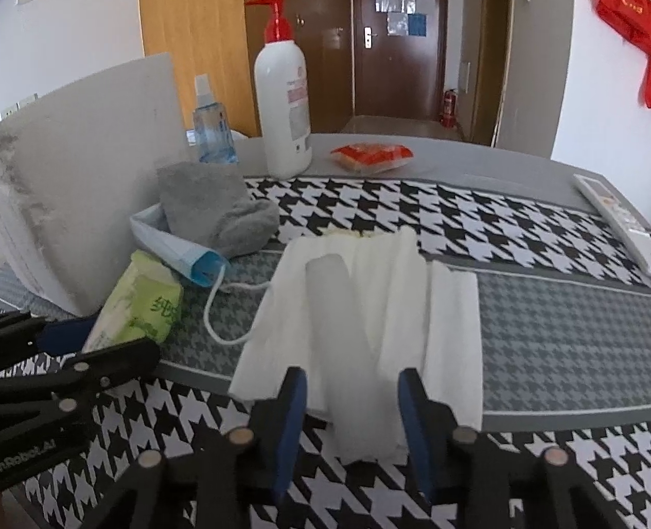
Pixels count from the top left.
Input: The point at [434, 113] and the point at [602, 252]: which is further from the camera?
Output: point at [434, 113]
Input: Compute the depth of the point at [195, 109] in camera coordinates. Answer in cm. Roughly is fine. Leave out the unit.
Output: 32
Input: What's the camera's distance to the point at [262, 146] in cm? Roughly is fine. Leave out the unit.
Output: 43
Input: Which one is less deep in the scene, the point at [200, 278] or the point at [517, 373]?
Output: point at [517, 373]
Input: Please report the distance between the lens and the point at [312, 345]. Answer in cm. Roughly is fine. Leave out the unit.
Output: 14
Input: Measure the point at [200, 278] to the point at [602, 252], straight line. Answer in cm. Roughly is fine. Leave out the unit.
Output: 33
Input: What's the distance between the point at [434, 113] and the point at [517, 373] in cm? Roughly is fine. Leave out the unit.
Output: 381
